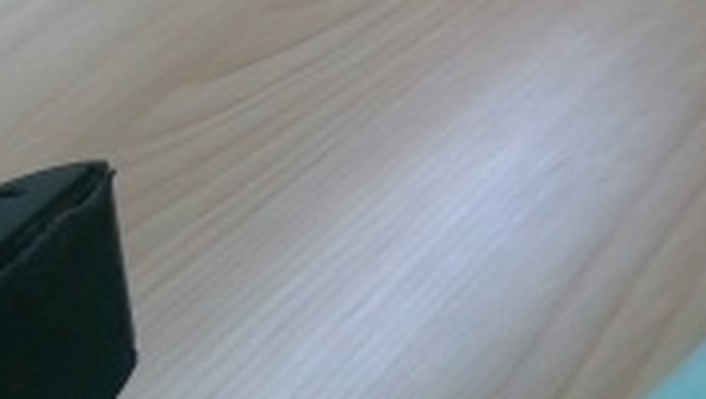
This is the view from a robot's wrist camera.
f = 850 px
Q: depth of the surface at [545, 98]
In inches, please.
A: Approx. 8.0 inches
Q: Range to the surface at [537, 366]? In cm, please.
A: Approx. 17.2 centimeters
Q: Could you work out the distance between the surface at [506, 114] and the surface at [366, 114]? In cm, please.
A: Approx. 3.4 centimeters
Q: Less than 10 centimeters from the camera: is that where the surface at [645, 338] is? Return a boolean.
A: False
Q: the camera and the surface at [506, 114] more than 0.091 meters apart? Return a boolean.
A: True
